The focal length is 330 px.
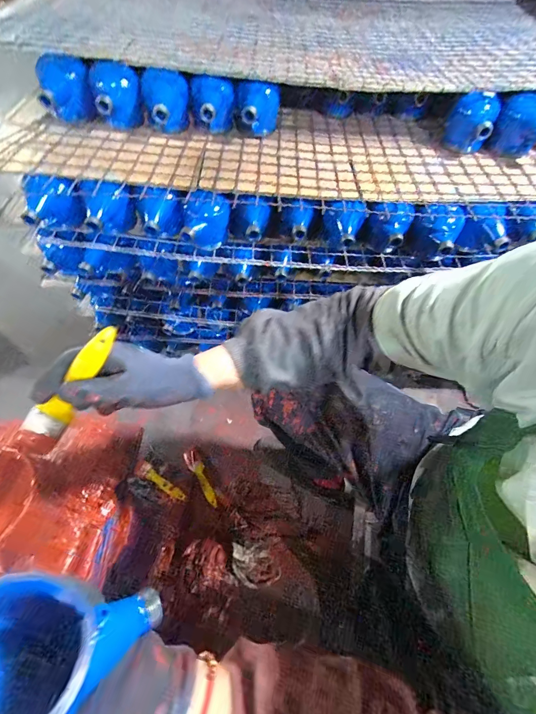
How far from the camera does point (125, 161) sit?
0.58 m

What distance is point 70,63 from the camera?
1.883 ft

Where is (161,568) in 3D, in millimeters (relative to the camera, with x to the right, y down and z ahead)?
(-217, 432, 657)

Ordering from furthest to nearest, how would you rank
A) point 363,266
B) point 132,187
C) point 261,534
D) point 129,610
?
point 261,534, point 363,266, point 132,187, point 129,610

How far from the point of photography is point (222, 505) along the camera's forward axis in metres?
0.76

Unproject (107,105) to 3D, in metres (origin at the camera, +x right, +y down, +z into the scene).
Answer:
(-0.268, -0.417, 0.573)

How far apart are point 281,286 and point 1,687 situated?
70.2 centimetres

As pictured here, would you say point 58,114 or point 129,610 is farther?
point 58,114

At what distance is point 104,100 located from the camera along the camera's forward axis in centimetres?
56.6

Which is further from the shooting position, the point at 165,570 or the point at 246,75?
the point at 165,570

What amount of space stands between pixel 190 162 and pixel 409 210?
396mm

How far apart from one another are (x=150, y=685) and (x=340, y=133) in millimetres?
895

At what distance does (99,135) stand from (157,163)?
13.7 cm

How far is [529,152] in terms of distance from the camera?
670 millimetres

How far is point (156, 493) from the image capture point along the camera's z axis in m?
0.76

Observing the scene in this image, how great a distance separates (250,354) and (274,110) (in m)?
0.56

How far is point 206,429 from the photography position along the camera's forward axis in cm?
93.9

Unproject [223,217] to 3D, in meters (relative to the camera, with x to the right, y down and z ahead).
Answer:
(-0.081, -0.249, 0.607)

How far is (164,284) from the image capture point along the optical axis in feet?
2.35

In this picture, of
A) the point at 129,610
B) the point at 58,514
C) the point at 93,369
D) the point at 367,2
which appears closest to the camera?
the point at 129,610

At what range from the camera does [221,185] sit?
58.2 cm

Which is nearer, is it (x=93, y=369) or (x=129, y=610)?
(x=129, y=610)

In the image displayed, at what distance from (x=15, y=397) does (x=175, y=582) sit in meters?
0.65
